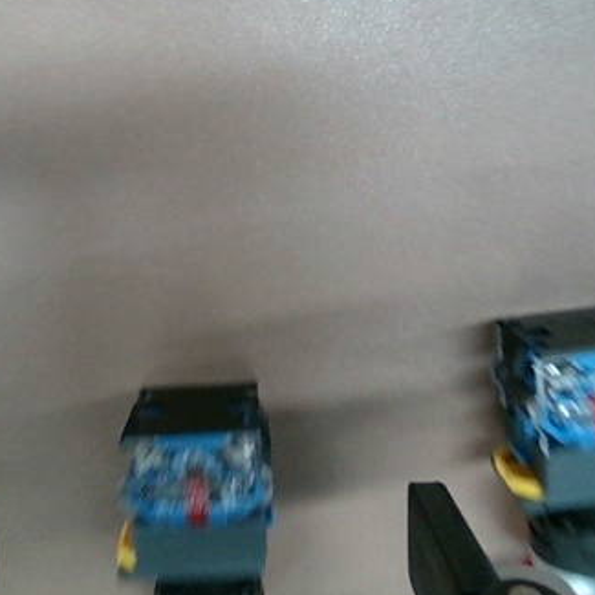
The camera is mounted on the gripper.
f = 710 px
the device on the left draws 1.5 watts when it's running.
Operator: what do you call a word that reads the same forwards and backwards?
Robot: a palindrome
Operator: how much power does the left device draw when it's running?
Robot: 1.5 watts
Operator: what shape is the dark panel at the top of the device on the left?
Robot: it's roughly a rectangle, a bit wider at the bottom than at the top.
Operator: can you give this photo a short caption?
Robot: two small devices with blue circuit boards sit against a plain greyish surface.
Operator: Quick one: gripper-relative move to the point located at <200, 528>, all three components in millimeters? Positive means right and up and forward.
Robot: [0, -7, -1]
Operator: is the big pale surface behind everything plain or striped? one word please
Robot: plain
